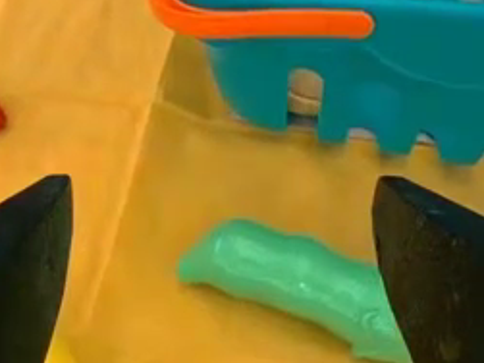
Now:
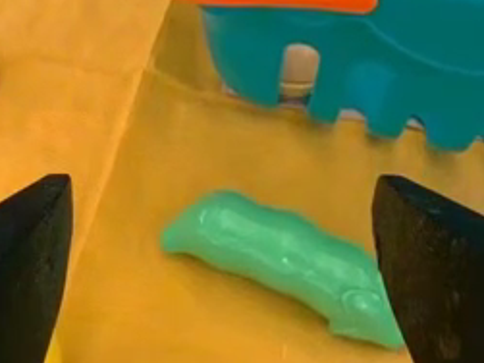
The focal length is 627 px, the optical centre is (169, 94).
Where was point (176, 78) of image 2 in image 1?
[185, 108]
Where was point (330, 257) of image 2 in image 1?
[348, 281]
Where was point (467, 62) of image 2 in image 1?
[469, 78]
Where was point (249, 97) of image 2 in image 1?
[258, 122]
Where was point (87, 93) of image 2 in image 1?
[98, 128]
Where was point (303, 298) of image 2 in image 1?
[323, 322]
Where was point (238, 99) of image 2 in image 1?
[247, 125]
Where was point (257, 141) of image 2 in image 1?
[268, 166]
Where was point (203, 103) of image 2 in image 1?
[213, 131]
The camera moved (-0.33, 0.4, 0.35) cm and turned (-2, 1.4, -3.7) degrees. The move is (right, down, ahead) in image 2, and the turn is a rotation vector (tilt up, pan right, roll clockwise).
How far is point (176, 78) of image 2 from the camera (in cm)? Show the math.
Match in image 1: (185, 108)
Lens distortion: small
With the camera's turn undone = (185, 108) rotated by (2, -1.4, 3.7) degrees = (169, 87)
Shift in y = 87 - 78 = 9 px, too small to triangulate
Estimated depth ≈ 29.2 cm
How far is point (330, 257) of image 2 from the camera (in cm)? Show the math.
Match in image 1: (348, 281)
Lens distortion: small
With the camera's turn undone = (348, 281) rotated by (2, -1.4, 3.7) degrees = (318, 267)
Shift in x = 318 - 330 = -12 px
Pixels from centre = 318 - 169 = 149 px
Depth = (focal length * move right - pixels from centre * move ahead) / shift = (627 * (-0.33) - 149 * 0.35) / (-12) = (-206.91 - 52.15) / (-12) = -259.06 / (-12) = 21.6 cm
